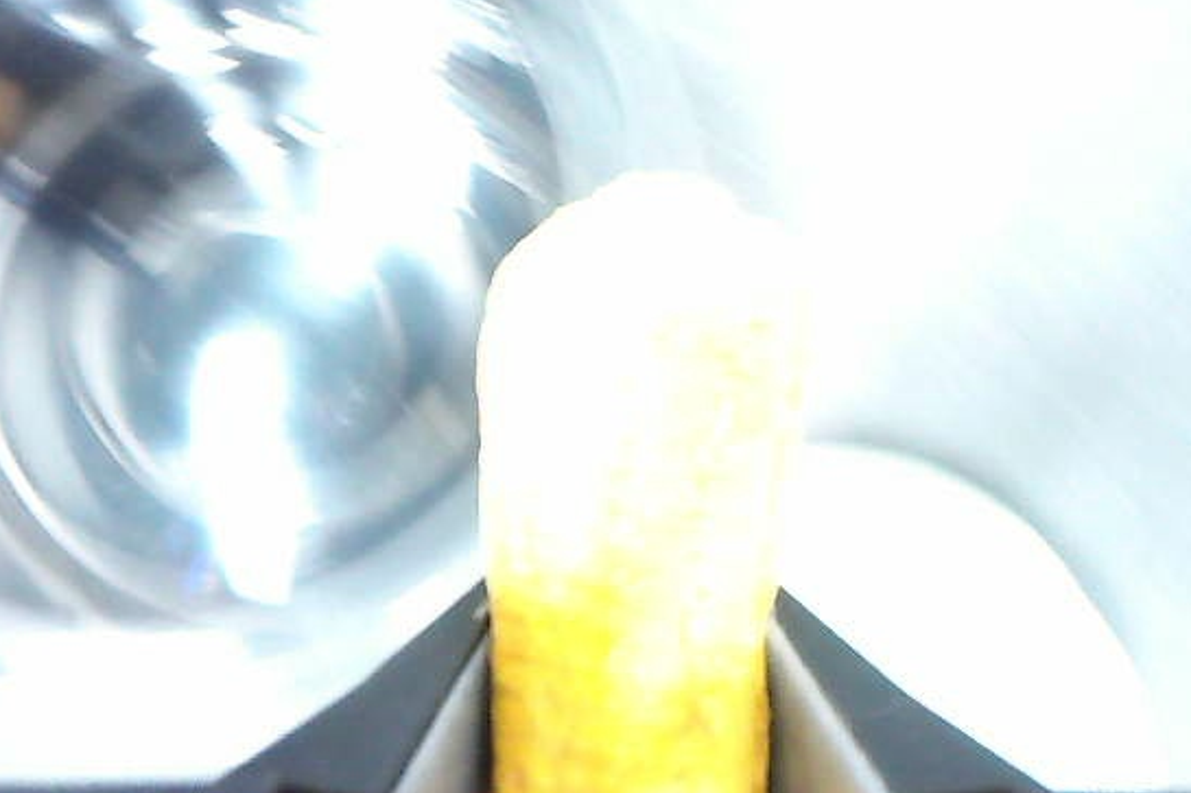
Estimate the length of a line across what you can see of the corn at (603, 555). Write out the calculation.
True size ~ 3.2 cm
Edges: (486, 555), (774, 555)
Size in pixels = 774 - 486 = 288 px
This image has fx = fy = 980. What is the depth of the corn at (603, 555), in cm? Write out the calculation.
Depth = focal length * true size / size in pixels = 980 * 3.2 / 288 = 10.9 cm
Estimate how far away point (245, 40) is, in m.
0.315
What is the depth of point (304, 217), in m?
0.338
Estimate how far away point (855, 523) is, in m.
0.355
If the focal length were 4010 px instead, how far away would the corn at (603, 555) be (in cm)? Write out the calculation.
Depth = focal length * true size / size in pixels = 4010 * 3.2 / 288 = 44.6 cm
